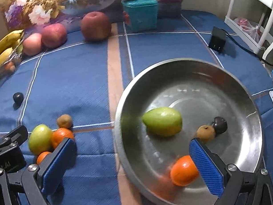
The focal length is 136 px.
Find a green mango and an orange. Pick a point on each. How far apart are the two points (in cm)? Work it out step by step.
Green mango: pixel (162, 121), depth ≈ 16.1 cm
Orange: pixel (184, 170), depth ≈ 12.8 cm
Offset in the image plane ≈ 5.5 cm
Depth offset = 16.1 − 12.8 = 3.3 cm
Distance = √(offset in the image plane² + depth offset²) = √(5.5² + 3.3²) = 6.4 cm
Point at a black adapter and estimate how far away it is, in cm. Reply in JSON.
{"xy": [216, 39], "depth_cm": 25.0}
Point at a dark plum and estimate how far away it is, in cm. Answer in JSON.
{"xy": [219, 124], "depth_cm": 16.5}
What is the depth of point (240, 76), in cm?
23.1
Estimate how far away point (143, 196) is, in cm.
14.2
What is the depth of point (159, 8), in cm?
33.7
